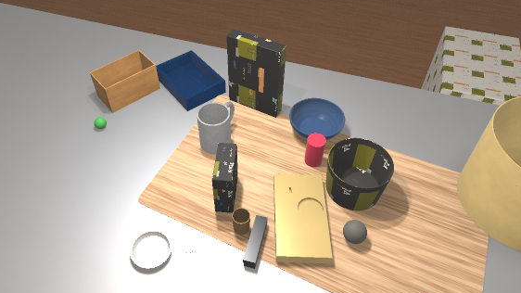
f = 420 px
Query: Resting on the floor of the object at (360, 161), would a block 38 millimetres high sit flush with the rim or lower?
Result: yes
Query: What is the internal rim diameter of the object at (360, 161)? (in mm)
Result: 111 millimetres
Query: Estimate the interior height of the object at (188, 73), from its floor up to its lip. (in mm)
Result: 29 millimetres
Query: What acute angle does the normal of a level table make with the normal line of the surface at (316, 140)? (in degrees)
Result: 0°
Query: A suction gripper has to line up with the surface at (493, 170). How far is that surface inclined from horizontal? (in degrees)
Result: 89°
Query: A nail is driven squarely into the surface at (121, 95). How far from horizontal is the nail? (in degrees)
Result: 0°
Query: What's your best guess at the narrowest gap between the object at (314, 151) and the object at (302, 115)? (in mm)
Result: 7 millimetres
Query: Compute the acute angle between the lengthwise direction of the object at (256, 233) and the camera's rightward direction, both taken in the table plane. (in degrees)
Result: 76°
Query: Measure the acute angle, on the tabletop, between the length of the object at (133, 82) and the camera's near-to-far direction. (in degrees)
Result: 47°
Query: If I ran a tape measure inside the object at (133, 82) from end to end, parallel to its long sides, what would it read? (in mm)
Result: 126 millimetres
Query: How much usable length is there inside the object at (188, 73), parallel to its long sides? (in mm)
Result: 132 millimetres
